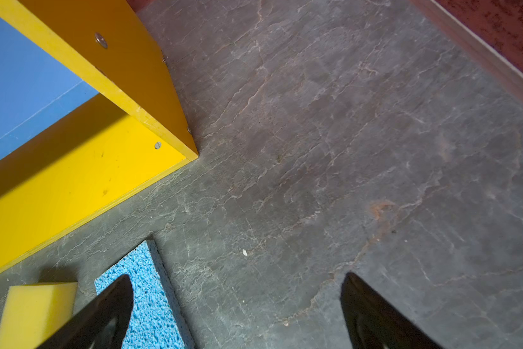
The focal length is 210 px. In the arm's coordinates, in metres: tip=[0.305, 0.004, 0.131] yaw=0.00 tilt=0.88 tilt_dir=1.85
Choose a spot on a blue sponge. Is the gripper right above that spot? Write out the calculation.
Blue sponge: pixel (158, 340)
Spot straight below the gripper: (274, 272)
Gap right in the image ≈ -0.111 m
Gap up in the image ≈ -0.057 m
Image right, in the arm's axes = (cos(yaw), sin(yaw)) = (cos(0.00), sin(0.00)) = (1.000, 0.000)
Image up, in the arm's axes = (-sin(yaw), cos(yaw)) = (0.000, 1.000)
Move = gap right · image right + gap up · image up = -0.111 · (1.000, 0.000) + (-0.057) · (0.000, 1.000) = (-0.111, -0.057) m
Goal = tip + move = (0.305, 0.004) + (-0.111, -0.057) = (0.194, -0.053) m
Length of the move = √((-0.111)² + (-0.057)²) = 0.125 m
Lined up (within 0.02 m)? 0.125 ≥ 0.02, so no
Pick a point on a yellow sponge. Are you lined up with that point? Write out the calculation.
Yellow sponge: pixel (39, 305)
Spot straight below the gripper: (274, 272)
Gap right in the image ≈ -0.253 m
Gap up in the image ≈ -0.036 m
Image right, in the arm's axes = (cos(yaw), sin(yaw)) = (cos(0.00), sin(0.00)) = (1.000, 0.000)
Image up, in the arm's axes = (-sin(yaw), cos(yaw)) = (0.000, 1.000)
Move = gap right · image right + gap up · image up = -0.253 · (1.000, 0.000) + (-0.036) · (0.000, 1.000) = (-0.253, -0.036) m
Goal = tip + move = (0.305, 0.004) + (-0.253, -0.036) = (0.052, -0.032) m
Length of the move = √((-0.253)² + (-0.036)²) = 0.256 m
Lined up (within 0.02 m)? 0.256 ≥ 0.02, so no
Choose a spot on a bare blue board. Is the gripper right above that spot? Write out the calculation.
Bare blue board: pixel (5, 90)
Spot straight below the gripper: (274, 272)
Gap right in the image ≈ -0.169 m
Gap up in the image ≈ 0.118 m
Image right, in the arm's axes = (cos(yaw), sin(yaw)) = (cos(0.00), sin(0.00)) = (1.000, 0.000)
Image up, in the arm's axes = (-sin(yaw), cos(yaw)) = (0.000, 1.000)
Move = gap right · image right + gap up · image up = -0.169 · (1.000, 0.000) + 0.118 · (0.000, 1.000) = (-0.169, 0.118) m
Goal = tip + move = (0.305, 0.004) + (-0.169, 0.118) = (0.136, 0.122) m
Length of the move = √((-0.169)² + 0.118²) = 0.206 m
Lined up (within 0.02 m)? 0.206 ≥ 0.02, so no
